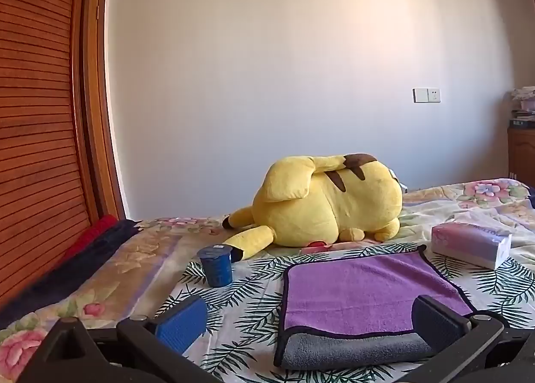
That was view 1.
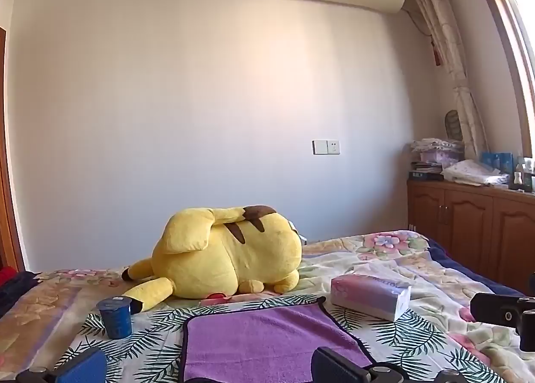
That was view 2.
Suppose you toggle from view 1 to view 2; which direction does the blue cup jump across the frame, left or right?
Left

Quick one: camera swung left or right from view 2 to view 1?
Left

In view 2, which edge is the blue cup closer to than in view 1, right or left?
Left

